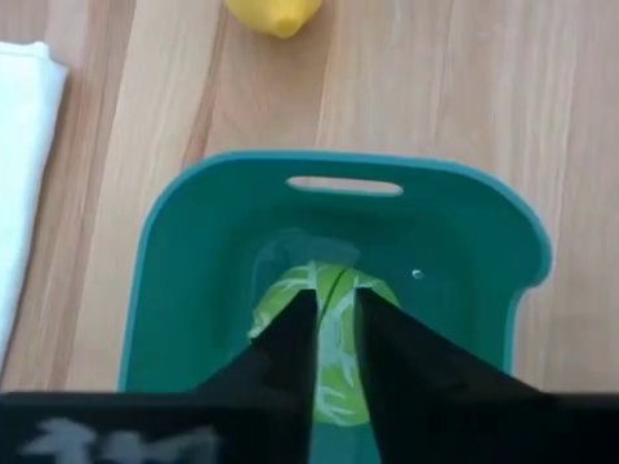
Find the tub. Give the pixel, then the depth in inches.
Answer:
column 188, row 245, 5.0 in
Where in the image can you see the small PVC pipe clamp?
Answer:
I can't find the small PVC pipe clamp in this picture.
